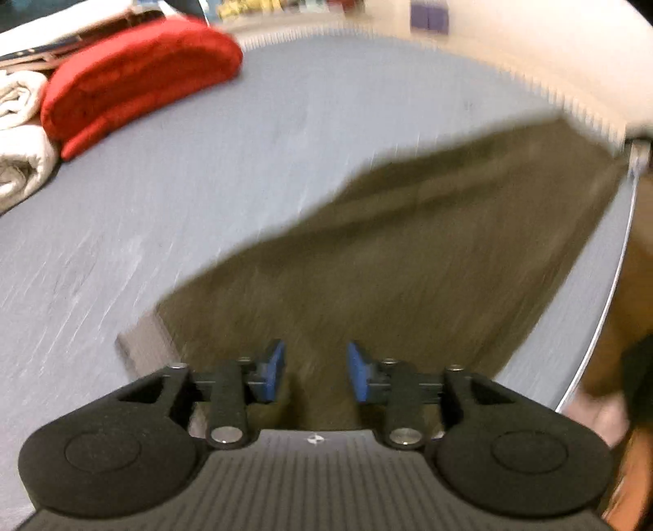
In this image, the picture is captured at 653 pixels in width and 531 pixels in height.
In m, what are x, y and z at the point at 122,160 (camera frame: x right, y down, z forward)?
(-0.353, -0.216, 0.459)

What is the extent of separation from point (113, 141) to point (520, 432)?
777mm

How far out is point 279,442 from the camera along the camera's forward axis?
2.45 inches

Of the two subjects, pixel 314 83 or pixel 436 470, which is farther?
pixel 314 83

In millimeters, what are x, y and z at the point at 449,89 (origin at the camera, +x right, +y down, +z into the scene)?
(284, -402, 527)

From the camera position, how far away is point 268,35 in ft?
3.811

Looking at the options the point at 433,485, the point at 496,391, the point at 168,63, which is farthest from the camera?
the point at 168,63

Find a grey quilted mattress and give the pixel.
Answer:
(245, 163)

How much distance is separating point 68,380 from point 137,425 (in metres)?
0.245

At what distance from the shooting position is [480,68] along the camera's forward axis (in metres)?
0.663

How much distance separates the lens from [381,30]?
3.797ft

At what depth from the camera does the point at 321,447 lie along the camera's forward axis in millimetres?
61

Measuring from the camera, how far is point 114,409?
65 millimetres

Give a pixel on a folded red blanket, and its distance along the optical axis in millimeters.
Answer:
(138, 78), 595 millimeters

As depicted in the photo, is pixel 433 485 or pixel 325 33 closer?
pixel 433 485

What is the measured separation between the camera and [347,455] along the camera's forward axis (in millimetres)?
59

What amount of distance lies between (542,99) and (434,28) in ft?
3.502

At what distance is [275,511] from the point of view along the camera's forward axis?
0.043 m
